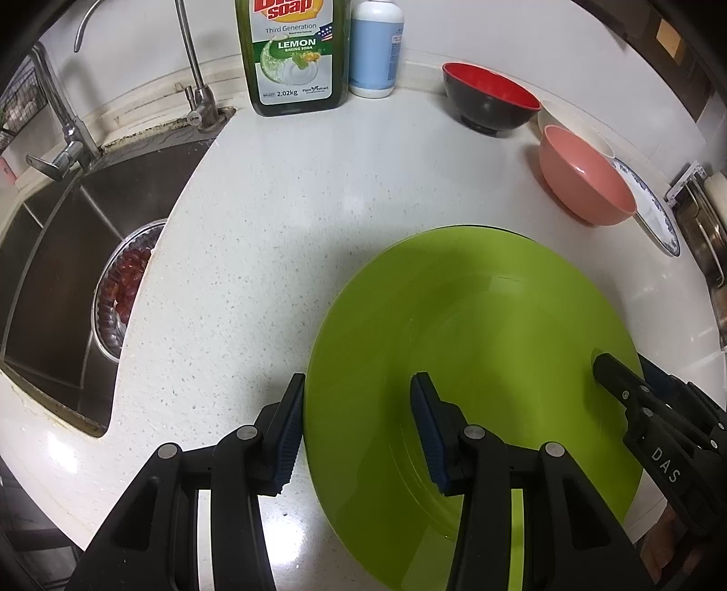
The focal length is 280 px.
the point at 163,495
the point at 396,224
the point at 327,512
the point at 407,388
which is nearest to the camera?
the point at 163,495

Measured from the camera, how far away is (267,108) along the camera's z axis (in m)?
0.233

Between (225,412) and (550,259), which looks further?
(550,259)

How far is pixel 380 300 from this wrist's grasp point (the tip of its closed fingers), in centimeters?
4.0

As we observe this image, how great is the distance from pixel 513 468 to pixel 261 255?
17.2 cm

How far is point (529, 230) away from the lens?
0.195 m

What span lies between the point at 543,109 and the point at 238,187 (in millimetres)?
366

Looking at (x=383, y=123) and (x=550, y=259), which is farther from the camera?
(x=383, y=123)

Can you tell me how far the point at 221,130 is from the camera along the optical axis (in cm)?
25.7

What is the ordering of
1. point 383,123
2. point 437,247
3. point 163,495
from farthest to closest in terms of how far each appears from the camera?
point 383,123, point 437,247, point 163,495

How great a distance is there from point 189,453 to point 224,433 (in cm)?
6.3

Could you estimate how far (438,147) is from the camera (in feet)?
0.757

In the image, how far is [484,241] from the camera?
15.3cm

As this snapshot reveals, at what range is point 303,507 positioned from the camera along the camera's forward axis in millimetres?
113

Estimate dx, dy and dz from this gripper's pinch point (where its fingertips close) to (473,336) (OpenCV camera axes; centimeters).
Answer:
(6.1, -2.0, 1.1)

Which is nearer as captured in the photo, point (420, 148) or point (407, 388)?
point (407, 388)

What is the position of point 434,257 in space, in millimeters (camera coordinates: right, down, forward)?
(40, -28, 147)

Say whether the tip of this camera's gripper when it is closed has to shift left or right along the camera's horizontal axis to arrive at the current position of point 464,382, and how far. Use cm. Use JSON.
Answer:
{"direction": "right", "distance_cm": 5.3}

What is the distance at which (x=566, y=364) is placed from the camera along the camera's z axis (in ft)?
0.442

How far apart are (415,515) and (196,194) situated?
26.4 cm

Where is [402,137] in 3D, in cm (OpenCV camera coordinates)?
(4.2, -16.8, 23.3)

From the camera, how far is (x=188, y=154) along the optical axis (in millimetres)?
269

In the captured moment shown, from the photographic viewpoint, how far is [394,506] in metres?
0.092

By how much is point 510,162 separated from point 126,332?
37.4 cm

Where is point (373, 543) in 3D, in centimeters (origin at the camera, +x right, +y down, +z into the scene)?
(0.5, 9.0, 8.0)

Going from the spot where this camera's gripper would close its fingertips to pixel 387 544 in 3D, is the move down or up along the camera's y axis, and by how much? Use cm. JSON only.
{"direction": "down", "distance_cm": 5.8}

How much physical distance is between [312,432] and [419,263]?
9.8 cm
